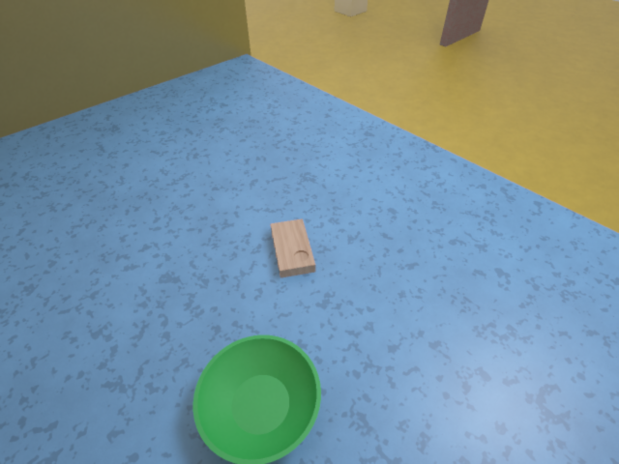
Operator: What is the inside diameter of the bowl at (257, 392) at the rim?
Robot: 10 cm.
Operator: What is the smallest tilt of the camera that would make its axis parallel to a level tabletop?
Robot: 46 deg.
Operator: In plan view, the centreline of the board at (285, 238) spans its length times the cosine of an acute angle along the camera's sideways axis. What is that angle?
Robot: 78 deg.
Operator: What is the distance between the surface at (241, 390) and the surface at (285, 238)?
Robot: 19 cm.
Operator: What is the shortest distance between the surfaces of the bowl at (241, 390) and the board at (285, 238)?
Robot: 9 cm.
